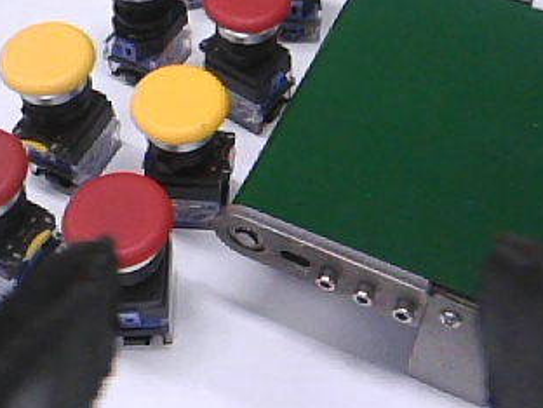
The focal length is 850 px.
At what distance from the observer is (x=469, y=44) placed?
0.361m

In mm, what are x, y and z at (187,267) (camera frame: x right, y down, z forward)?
(-37, 27, 379)

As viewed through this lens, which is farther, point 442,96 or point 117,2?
point 117,2

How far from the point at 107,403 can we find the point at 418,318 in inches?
5.01

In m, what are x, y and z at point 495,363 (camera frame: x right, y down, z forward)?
(0.029, 0.020, 0.114)

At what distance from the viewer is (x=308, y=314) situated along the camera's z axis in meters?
0.369

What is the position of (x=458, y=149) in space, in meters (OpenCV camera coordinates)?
(0.073, -0.021, 0.332)

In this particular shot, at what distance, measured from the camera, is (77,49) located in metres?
0.346

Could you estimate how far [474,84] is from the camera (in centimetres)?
35.0

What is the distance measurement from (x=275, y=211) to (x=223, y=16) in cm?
9.7

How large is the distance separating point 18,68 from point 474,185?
0.607 ft

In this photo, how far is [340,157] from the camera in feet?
1.077

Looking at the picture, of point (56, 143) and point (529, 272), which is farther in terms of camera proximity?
point (56, 143)

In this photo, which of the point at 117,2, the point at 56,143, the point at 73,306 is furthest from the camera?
the point at 117,2

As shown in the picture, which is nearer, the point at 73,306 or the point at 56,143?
the point at 73,306

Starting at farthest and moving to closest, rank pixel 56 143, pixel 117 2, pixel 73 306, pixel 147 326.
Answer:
pixel 117 2 → pixel 56 143 → pixel 147 326 → pixel 73 306

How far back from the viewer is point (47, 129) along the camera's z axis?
36.7 cm

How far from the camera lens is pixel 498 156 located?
0.331 m

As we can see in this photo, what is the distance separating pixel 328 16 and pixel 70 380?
0.387 metres

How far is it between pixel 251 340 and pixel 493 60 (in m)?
0.155

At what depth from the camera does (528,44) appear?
362 millimetres

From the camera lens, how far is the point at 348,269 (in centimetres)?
30.5

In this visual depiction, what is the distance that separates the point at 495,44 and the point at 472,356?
0.435 ft
